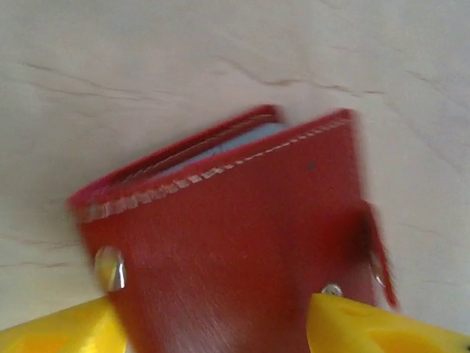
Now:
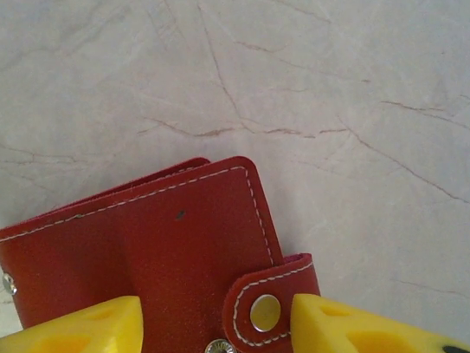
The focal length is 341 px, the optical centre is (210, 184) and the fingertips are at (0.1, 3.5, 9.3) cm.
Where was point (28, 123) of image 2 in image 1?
[90, 46]
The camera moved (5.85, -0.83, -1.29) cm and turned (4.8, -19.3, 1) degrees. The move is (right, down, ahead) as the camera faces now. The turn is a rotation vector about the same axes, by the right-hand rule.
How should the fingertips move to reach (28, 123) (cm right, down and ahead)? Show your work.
Match in image 1: (90, 46)
Lens distortion: small
Without the rotation = (90, 46) rotated by (-4.8, 19.3, -1) degrees = (209, 86)
Shift in x = 209 − 28 = 181 px
Pixels from centre = 209 − 210 = -1 px
Depth = (focal length × move right − pixels from centre × move ahead) / shift = (341 × 5.85 − (-1) × (-1.29)) / 181 = (1994.85 − 1.29) / 181 = 1993.56 / 181 = 11.0 cm
Right of the camera = (x − centre x) × depth / focal length = (28 − 210) × 11.0 / 341 = -5.9 cm
Down from the camera = (y − centre y) × depth / focal length = (123 − 184) × 11.0 / 341 = -2.0 cm
Offset = (right, down, depth) − fingertips = (-5.9, -2.0, 11.0) − (0.1, 3.5, 9.3) = (-6.0, -5.5, 1.7) cm
Would closing now pinch that exact spot? no
